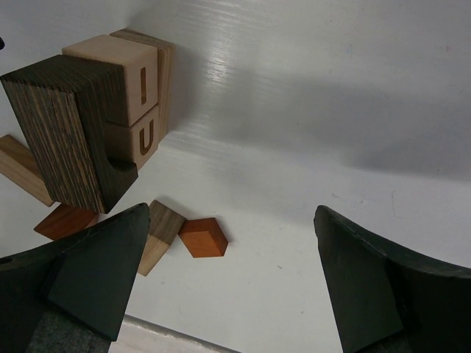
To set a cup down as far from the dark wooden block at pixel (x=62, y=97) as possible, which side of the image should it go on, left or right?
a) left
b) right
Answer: b
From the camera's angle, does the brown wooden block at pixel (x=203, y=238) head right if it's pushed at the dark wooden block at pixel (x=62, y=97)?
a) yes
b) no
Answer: b
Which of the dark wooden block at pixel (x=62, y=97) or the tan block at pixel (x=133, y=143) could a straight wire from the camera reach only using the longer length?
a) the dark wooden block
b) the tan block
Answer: b
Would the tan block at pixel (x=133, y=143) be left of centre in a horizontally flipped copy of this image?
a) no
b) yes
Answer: a
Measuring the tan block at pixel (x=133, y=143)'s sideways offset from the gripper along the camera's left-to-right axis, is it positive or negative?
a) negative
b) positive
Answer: a
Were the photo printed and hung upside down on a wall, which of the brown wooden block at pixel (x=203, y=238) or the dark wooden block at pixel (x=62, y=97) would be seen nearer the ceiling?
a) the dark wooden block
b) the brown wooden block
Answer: b
